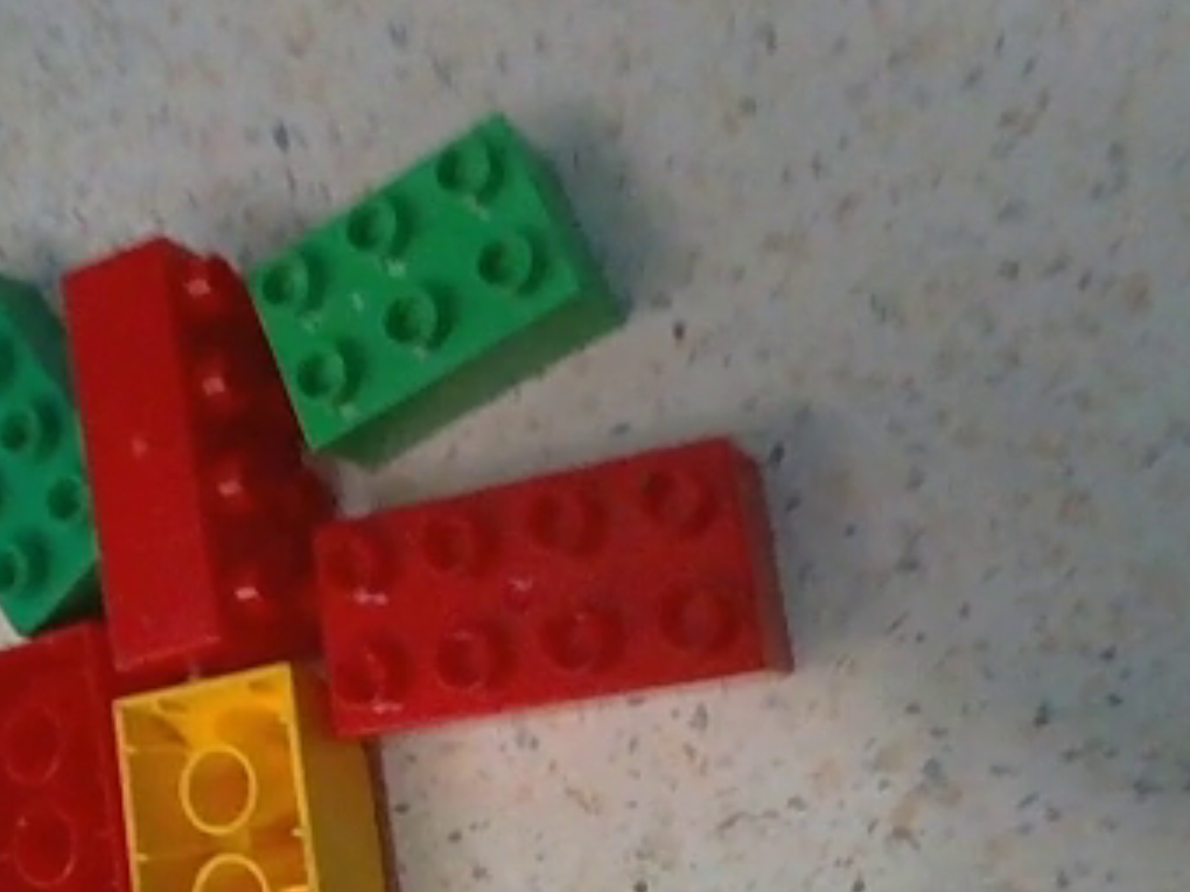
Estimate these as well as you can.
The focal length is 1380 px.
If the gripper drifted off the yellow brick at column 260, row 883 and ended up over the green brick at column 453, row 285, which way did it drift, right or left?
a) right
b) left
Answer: a)
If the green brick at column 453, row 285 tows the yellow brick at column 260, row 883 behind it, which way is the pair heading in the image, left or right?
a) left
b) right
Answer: b)
